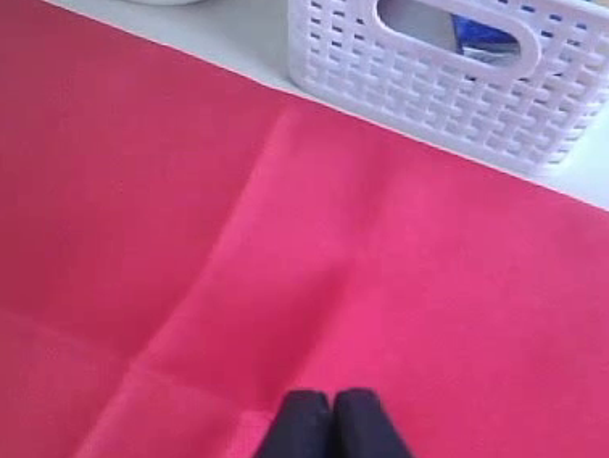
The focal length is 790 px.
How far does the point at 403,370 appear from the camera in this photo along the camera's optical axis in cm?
26.3

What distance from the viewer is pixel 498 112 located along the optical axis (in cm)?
30.3

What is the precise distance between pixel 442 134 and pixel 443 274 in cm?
7.1

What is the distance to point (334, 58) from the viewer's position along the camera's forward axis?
0.32 m

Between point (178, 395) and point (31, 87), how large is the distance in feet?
0.46

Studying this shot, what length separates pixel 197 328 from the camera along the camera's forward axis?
26.5cm

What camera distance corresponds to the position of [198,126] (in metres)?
0.31

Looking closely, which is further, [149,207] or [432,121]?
[432,121]

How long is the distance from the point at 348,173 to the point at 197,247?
0.06 m

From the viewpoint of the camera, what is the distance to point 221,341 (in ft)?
0.86

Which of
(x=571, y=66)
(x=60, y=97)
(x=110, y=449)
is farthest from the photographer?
(x=60, y=97)

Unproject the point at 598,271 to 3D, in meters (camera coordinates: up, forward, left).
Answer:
(-0.016, 0.289, -0.107)

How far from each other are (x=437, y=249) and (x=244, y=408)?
0.09 m

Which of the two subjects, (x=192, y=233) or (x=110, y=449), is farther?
(x=192, y=233)

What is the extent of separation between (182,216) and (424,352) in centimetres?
9.8

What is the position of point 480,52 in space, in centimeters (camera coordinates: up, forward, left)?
(6.3, 28.4, -6.3)

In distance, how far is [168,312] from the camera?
0.876 ft

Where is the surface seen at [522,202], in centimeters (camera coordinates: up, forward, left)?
(1.0, 29.6, -8.2)

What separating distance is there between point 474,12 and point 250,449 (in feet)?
0.53

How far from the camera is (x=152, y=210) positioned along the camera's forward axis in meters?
0.29

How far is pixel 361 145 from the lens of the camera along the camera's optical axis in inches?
11.86

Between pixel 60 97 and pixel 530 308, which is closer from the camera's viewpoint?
pixel 530 308

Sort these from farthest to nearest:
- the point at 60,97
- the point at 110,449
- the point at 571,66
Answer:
the point at 60,97 → the point at 571,66 → the point at 110,449
